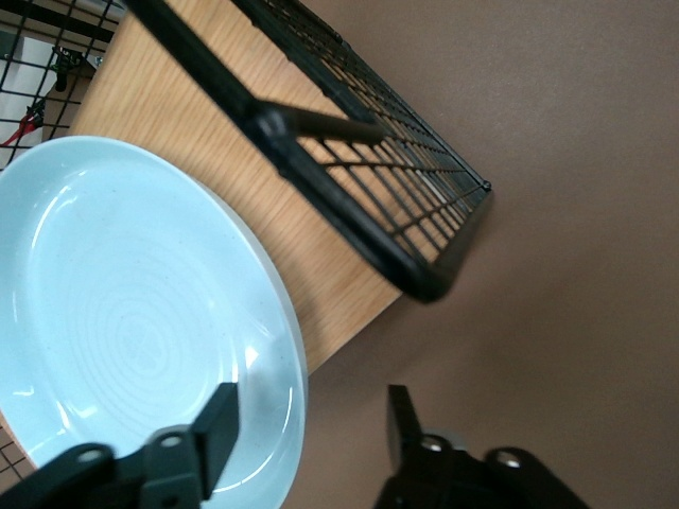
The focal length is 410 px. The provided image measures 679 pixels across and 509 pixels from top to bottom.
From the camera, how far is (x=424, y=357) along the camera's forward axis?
31.6cm

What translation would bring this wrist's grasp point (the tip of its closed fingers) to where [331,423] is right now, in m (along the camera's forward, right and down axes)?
(0.195, 0.001, 0.087)

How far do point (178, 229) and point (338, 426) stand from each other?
258 mm

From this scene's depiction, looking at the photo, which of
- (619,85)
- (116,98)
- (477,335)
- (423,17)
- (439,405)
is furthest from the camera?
(439,405)

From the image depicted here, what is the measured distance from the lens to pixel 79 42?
1.048 ft

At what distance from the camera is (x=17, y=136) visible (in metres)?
0.41

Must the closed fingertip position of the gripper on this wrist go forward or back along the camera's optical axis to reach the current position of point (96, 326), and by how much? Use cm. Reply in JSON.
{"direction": "forward", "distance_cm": 3.4}

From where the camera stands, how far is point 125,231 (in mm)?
177

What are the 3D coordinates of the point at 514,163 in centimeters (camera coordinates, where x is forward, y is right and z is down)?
(26.7, 11.2, -6.0)

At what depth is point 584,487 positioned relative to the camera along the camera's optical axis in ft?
0.95

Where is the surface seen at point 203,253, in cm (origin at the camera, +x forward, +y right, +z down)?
(16.2, -5.5, -0.1)

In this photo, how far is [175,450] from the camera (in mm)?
111

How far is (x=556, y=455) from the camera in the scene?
0.963 ft

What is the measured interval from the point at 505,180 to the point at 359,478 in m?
0.28

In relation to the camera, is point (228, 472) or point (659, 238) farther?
point (659, 238)

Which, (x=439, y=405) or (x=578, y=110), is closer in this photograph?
(x=578, y=110)

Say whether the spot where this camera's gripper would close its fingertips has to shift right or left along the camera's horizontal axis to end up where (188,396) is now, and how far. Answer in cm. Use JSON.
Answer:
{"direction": "left", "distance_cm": 5.8}

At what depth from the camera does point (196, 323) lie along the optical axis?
6.81 inches

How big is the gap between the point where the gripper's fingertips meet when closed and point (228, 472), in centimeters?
5.7

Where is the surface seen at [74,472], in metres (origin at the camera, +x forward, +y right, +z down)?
(0.100, -0.066, 0.053)

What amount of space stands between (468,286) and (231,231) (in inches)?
7.77

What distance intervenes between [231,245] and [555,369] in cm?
24.4

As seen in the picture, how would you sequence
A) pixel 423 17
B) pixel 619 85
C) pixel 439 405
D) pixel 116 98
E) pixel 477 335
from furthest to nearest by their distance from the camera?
pixel 439 405 → pixel 477 335 → pixel 423 17 → pixel 619 85 → pixel 116 98

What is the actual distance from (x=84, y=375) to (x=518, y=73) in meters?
0.30

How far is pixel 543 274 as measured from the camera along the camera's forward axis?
0.896ft

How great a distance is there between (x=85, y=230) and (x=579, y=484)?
353 mm

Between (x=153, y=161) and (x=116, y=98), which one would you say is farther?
(x=116, y=98)
